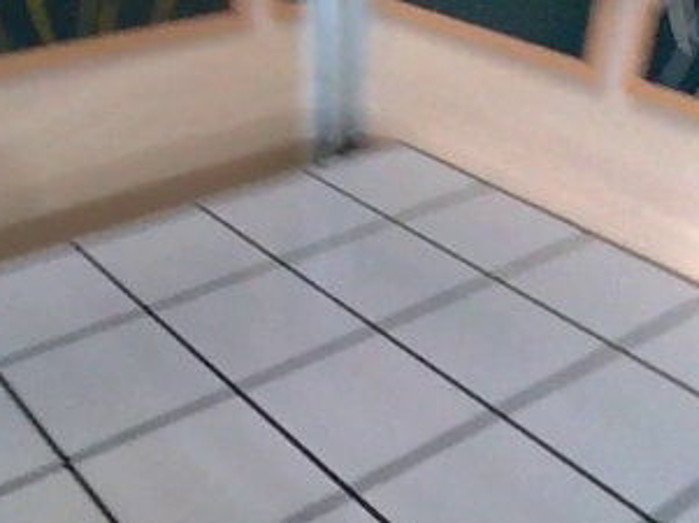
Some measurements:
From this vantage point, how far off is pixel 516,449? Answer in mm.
approx. 460 mm

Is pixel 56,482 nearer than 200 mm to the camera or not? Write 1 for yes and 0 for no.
0

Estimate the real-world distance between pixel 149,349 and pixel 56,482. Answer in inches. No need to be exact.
approx. 5 in

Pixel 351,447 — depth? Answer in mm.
approx. 457 mm

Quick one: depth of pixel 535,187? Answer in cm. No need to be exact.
approx. 70 cm

